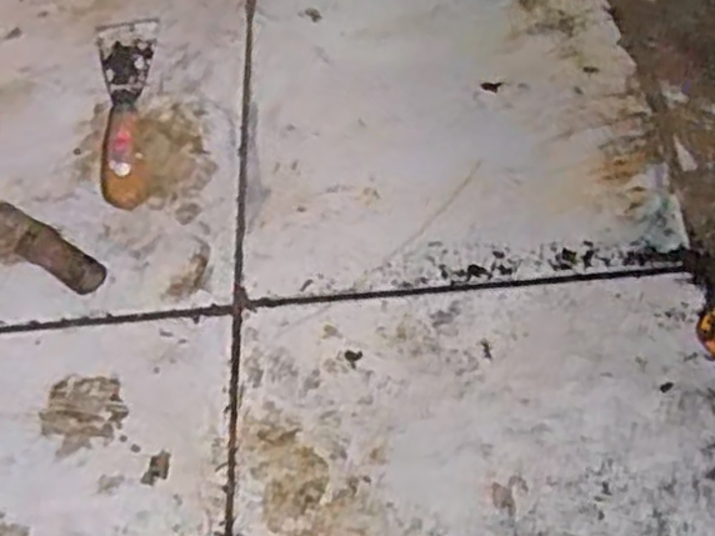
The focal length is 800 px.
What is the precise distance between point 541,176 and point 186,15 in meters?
0.31

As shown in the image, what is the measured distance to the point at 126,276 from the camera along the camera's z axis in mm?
552

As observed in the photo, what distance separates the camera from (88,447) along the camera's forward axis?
512 millimetres

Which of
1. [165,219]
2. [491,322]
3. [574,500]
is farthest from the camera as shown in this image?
[165,219]

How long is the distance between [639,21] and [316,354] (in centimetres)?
34.7

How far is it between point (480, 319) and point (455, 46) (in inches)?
8.67

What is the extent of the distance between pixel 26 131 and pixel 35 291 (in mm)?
133

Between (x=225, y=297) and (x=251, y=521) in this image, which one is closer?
(x=251, y=521)

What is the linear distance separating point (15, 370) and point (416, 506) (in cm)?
26.7

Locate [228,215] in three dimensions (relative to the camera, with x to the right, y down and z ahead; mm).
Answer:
(-87, -37, 560)

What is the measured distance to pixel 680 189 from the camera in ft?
1.71

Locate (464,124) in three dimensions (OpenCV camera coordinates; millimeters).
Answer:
(77, -104, 569)

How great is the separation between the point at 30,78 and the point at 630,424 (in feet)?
1.65

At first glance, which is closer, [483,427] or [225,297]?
[483,427]

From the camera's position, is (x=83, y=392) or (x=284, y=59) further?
(x=284, y=59)

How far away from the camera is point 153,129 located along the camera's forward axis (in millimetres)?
598

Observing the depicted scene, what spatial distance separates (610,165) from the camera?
53.7cm

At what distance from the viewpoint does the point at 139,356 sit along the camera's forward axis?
53.2 centimetres

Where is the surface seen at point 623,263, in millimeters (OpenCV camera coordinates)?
(174, -3, 510)

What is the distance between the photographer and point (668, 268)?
0.50 metres

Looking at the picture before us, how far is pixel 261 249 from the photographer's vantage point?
21.53 inches

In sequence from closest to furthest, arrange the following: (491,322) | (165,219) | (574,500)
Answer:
(574,500) → (491,322) → (165,219)

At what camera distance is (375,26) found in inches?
24.28
